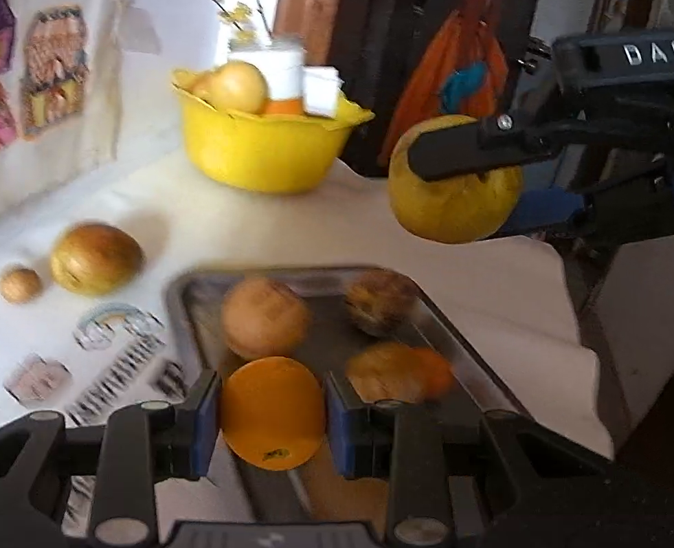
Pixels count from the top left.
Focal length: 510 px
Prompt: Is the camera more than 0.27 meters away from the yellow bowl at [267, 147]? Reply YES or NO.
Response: YES

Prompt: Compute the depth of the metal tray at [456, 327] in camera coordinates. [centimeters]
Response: 40.3 centimeters

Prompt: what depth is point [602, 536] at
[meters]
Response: 0.055 meters

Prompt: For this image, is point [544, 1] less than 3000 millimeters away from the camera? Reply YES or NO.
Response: YES

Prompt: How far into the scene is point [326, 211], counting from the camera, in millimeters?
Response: 533 millimeters

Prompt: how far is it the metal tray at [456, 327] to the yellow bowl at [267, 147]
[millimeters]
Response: 239 millimeters

